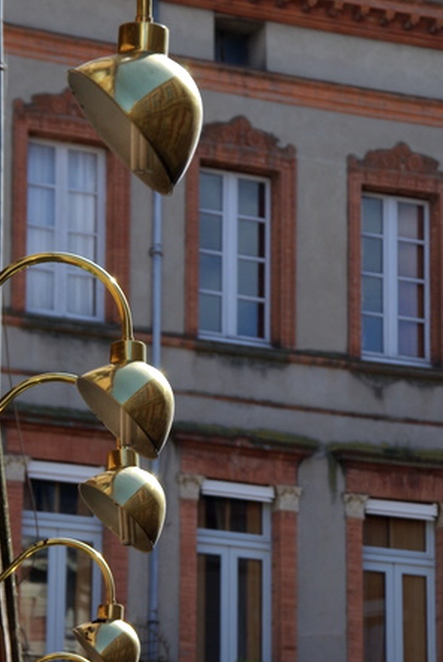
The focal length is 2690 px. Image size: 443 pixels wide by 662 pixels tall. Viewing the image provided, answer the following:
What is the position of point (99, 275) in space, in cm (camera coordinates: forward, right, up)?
(1020, -46, 21)

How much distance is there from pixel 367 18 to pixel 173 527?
22.3ft

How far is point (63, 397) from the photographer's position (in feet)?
97.7

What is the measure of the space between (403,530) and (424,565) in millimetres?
490

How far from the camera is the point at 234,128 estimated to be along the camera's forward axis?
1235 inches

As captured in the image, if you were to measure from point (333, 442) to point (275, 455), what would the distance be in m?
0.79

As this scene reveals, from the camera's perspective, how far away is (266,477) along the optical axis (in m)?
30.6

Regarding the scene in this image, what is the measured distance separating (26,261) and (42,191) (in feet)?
67.5

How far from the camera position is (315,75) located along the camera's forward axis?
32.2 meters

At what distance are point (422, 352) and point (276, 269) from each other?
2100mm

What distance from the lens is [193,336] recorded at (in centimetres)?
3060

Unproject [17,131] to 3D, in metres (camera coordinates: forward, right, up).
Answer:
(30.06, -2.28, 2.22)

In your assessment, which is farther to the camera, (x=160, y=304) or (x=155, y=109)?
(x=160, y=304)

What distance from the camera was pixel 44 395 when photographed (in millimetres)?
29599

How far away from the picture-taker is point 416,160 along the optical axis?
3213 cm

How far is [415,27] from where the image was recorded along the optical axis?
32531 mm

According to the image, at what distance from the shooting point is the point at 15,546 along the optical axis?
93.9ft

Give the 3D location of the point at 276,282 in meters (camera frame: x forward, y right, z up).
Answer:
(31.42, 0.64, 0.56)

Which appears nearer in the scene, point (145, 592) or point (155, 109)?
point (155, 109)

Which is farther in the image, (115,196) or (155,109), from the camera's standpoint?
(115,196)

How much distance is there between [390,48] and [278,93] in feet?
5.56
